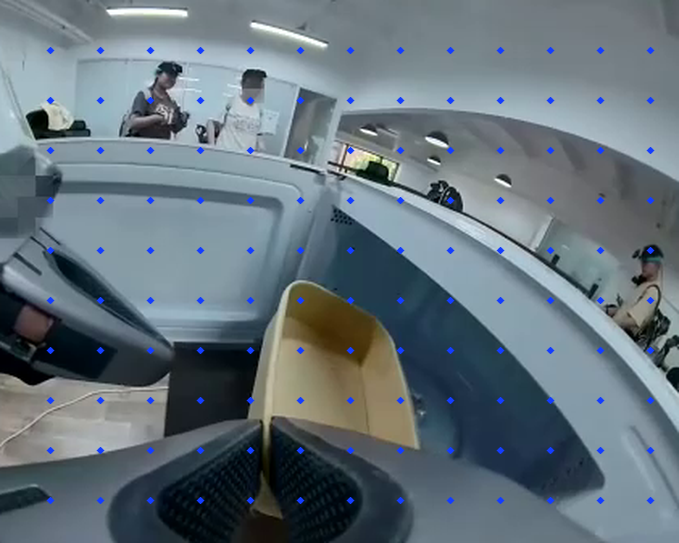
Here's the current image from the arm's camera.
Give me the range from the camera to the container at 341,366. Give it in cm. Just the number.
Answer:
19.5
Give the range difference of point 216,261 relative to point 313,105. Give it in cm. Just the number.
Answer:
-465.2
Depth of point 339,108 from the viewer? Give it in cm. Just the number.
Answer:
494.7
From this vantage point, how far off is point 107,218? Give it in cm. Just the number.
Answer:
16.7
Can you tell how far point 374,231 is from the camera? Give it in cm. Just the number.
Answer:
20.3
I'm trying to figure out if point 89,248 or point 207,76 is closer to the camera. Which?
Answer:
point 89,248
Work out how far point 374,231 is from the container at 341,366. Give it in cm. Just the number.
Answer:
11.4
